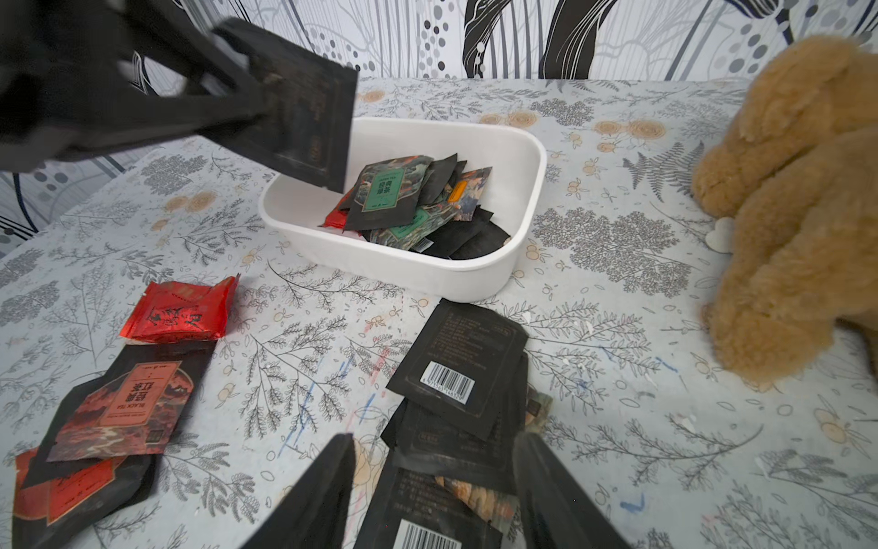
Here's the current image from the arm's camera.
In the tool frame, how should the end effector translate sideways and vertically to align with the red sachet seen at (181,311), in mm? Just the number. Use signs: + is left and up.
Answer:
(222, -58)
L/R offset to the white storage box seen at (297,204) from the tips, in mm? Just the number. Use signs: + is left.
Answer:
144
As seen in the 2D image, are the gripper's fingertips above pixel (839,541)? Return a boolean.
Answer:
true
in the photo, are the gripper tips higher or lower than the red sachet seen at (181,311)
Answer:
lower
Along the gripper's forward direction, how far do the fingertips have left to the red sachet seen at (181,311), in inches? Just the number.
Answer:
6.3
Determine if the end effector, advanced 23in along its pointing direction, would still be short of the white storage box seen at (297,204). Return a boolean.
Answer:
false
